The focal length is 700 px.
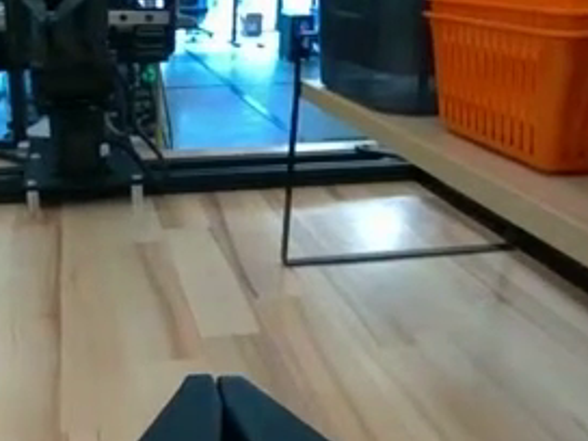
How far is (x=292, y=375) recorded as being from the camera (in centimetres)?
42.6

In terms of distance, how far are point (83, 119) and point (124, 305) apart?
27.2 centimetres

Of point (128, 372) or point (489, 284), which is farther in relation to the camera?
point (489, 284)

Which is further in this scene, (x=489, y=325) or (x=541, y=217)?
(x=489, y=325)

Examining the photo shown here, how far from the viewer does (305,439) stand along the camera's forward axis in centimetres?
8.2

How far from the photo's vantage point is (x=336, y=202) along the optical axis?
29.07 inches

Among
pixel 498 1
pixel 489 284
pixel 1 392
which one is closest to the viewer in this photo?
pixel 498 1

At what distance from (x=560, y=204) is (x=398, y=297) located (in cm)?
26.7

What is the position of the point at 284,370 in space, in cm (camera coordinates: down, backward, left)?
(9.2, -42.8, 0.7)

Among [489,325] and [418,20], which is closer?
[418,20]

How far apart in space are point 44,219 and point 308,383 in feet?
1.169

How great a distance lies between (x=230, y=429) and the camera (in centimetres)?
8.6

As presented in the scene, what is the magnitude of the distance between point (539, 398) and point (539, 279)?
0.570 feet

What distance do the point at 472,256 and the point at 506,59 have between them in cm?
31.5

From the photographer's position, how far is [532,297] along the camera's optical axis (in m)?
0.553

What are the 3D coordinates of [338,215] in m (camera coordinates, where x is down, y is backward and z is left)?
(-0.004, -0.703, -0.039)

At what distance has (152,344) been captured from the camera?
446 millimetres

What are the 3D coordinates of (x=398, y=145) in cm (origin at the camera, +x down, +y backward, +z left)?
(-3.9, -39.8, -5.3)

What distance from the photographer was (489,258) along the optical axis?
61.6cm

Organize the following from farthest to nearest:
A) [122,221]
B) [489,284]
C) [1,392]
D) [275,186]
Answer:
1. [275,186]
2. [122,221]
3. [489,284]
4. [1,392]

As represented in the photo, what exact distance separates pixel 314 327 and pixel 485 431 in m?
0.135

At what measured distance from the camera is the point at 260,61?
408.2 cm

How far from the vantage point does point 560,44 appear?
289mm
